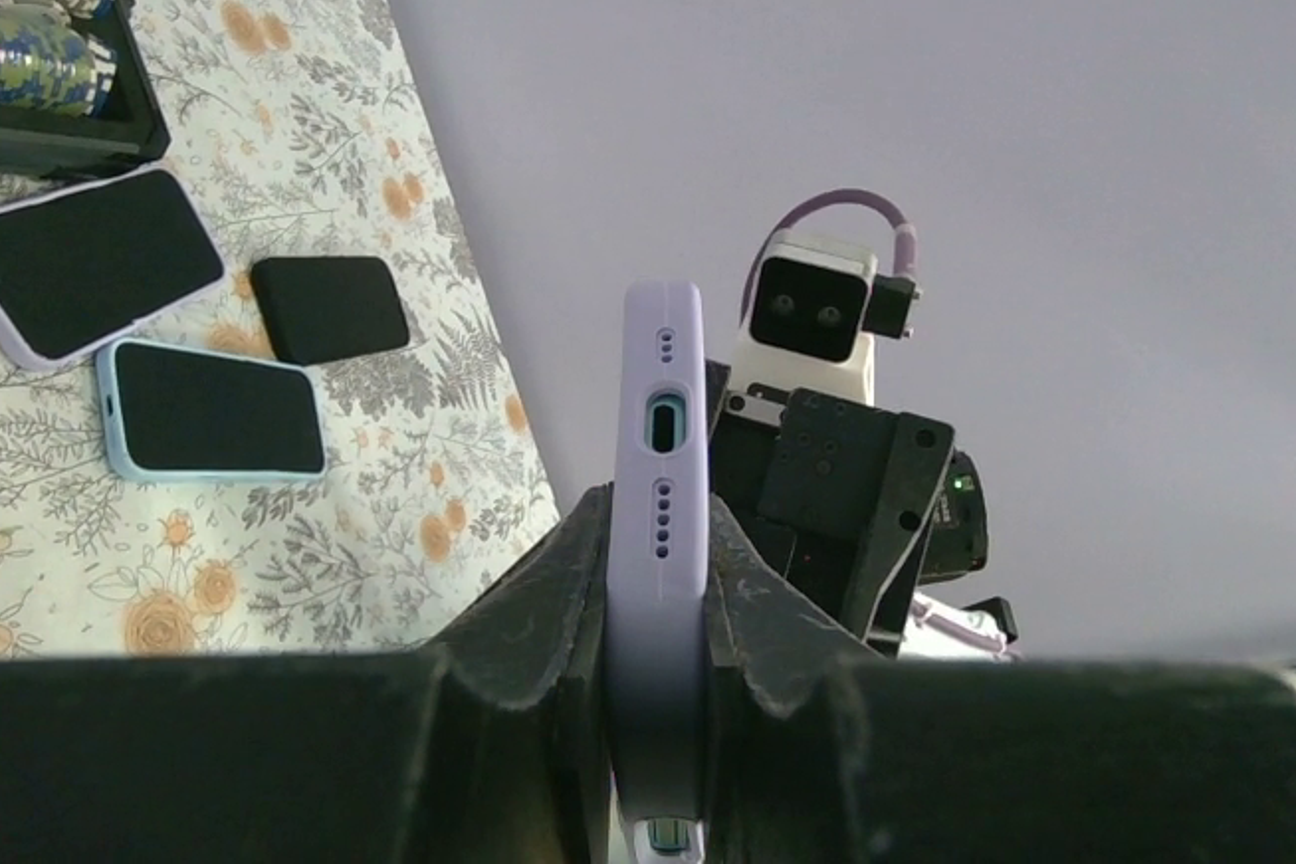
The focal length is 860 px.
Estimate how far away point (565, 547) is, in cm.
10.9
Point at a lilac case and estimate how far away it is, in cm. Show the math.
Pixel: (658, 506)
Endpoints: (608, 551), (705, 552)
Apparent size = sqrt((705 - 608)^2 + (552 - 551)^2) = 97 px
Actual size ≈ 1.1 cm
Depth = focal length * actual size / apparent size = 860 * 1.1 / 97 = 9.8 cm
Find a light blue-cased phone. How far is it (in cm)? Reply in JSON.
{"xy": [121, 462], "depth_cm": 42.0}
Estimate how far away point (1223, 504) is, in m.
0.78
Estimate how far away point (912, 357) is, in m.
0.82
